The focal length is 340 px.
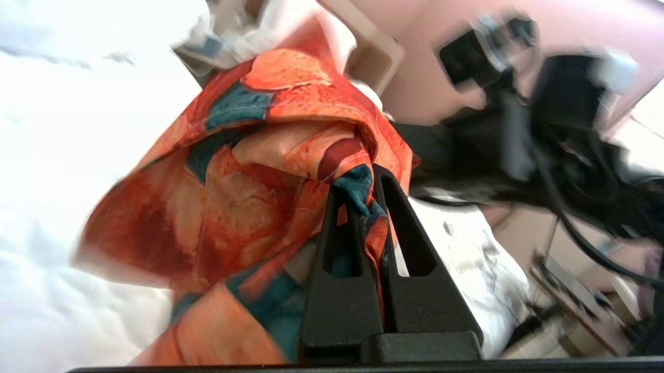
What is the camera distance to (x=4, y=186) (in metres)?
0.43

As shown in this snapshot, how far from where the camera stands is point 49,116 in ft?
1.86

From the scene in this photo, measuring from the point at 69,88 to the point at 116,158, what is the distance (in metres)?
0.21

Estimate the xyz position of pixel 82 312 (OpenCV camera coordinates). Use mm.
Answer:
(-290, 139, 385)

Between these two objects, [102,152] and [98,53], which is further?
[98,53]

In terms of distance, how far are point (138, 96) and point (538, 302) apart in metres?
1.73

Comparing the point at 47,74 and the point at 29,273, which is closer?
the point at 29,273

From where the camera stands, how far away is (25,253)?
0.39 meters

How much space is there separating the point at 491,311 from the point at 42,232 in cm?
122.3

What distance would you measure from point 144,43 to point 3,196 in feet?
1.94

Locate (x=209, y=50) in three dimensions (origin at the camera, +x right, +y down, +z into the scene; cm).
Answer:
(-57.6, -66.1, 155.5)

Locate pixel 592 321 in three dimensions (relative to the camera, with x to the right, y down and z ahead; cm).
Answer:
(87.3, 43.5, 112.1)

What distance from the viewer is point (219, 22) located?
1834 mm

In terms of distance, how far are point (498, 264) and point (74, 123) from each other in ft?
5.35

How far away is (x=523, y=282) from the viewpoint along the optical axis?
1577 millimetres

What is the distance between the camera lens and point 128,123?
67.8 centimetres

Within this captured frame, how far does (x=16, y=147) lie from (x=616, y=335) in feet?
5.54

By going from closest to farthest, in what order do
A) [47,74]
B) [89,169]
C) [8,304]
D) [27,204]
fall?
[8,304], [27,204], [89,169], [47,74]

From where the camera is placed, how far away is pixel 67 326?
0.36 metres

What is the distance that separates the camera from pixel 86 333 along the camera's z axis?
37.0 centimetres

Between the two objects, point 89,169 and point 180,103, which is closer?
point 89,169

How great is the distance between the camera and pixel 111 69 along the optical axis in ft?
2.60

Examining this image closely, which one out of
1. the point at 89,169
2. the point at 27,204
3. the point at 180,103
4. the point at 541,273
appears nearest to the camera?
the point at 27,204
